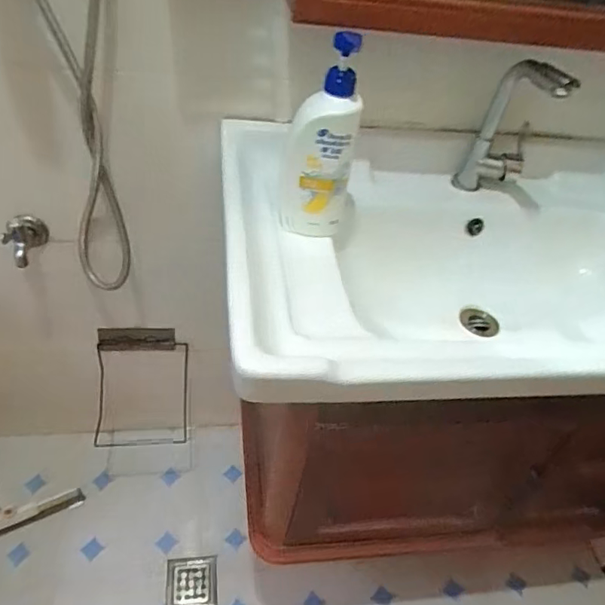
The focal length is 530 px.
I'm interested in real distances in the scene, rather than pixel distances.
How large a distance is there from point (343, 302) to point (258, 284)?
0.133 metres

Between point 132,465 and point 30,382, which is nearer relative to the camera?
point 30,382

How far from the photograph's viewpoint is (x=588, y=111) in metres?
0.884

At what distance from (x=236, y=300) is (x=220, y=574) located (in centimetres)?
63.2

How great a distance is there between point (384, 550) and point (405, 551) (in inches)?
1.42

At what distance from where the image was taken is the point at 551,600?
1.143 metres

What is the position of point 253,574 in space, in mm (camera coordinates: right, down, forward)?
(-102, 561, 1099)

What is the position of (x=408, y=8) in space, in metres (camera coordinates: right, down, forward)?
(0.129, -0.357, 0.635)

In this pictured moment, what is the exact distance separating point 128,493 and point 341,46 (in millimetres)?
1053

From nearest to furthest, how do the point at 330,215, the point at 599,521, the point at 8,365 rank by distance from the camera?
the point at 330,215 < the point at 599,521 < the point at 8,365

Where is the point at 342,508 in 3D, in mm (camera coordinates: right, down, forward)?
(58, 301, 782)

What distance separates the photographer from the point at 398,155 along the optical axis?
852 mm

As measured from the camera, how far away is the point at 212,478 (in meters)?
1.240

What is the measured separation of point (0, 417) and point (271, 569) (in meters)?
0.685

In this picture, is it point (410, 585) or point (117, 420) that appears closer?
point (410, 585)

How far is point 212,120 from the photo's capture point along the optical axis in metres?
0.800

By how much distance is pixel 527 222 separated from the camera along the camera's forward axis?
86.4cm

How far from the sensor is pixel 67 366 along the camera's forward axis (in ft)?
3.653

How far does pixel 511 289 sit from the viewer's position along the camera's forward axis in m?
0.855

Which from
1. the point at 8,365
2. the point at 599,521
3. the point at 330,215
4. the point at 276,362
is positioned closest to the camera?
the point at 276,362

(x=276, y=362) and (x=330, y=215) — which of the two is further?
(x=330, y=215)

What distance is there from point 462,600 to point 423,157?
0.908m

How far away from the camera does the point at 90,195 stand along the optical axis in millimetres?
832
